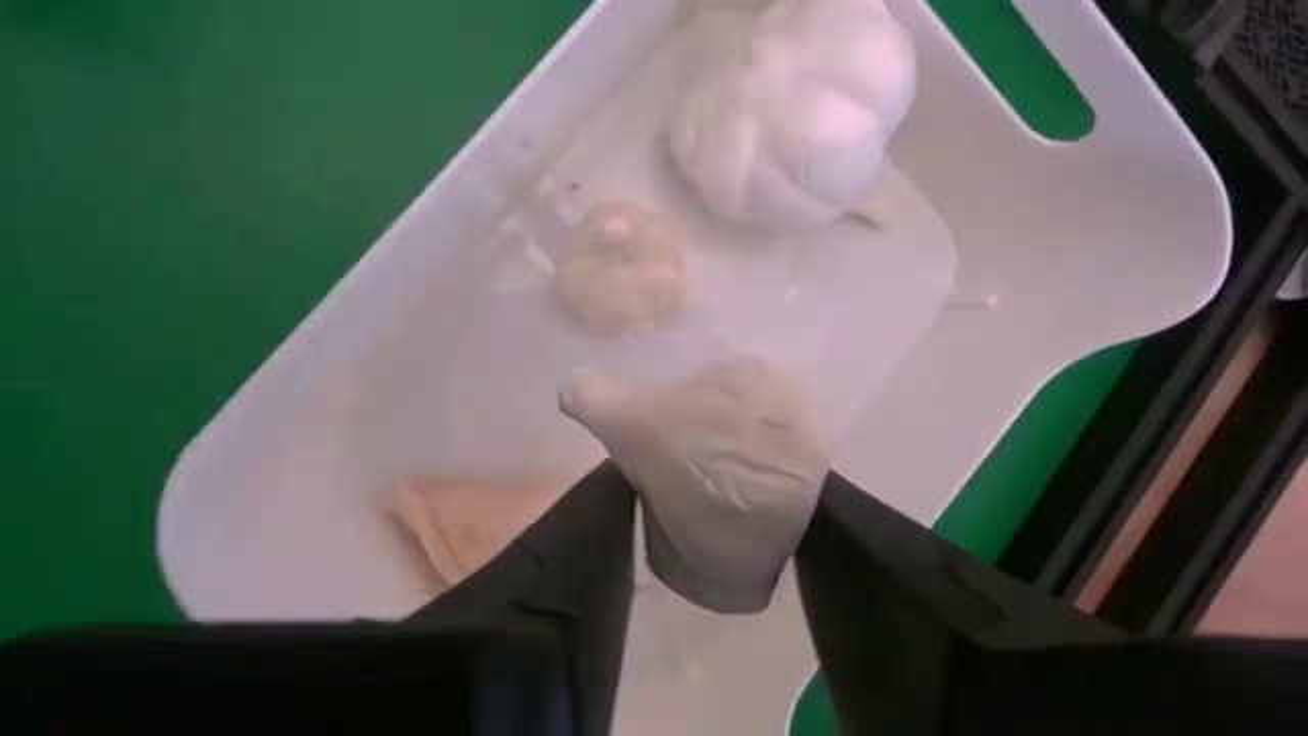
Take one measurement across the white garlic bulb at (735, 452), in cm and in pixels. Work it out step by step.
Physical size ≈ 2.6 cm
Endpoints: (643, 506), (808, 411)
Apparent size = √((808 - 643)² + (506 - 411)²) = 190 px
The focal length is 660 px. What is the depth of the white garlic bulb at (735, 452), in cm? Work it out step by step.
Depth = focal length × physical size / apparent size = 660 × 2.6 / 190 = 9.0 cm
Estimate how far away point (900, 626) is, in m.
0.069
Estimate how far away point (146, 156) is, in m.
0.164
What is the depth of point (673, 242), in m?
0.192
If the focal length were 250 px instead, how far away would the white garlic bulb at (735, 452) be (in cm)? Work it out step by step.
Depth = focal length × physical size / apparent size = 250 × 2.6 / 190 = 3.4 cm
